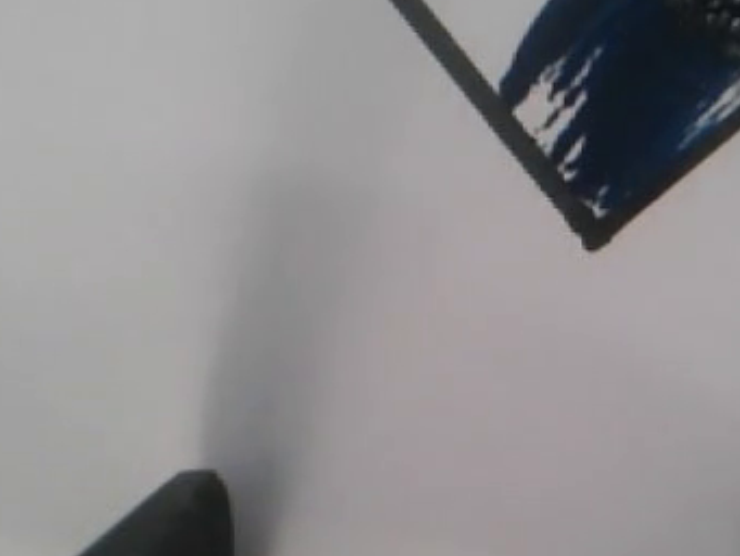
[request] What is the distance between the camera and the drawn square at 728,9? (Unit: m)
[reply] About 0.113 meters.
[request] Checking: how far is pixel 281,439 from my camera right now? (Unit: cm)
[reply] Roughly 13.3 centimeters.
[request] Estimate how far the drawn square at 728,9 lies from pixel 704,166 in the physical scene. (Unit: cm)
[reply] The distance is about 1.9 centimeters.
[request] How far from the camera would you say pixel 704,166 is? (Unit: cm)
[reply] Roughly 12.2 centimeters.
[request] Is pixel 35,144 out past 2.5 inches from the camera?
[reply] Yes
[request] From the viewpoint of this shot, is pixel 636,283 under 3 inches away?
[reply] No
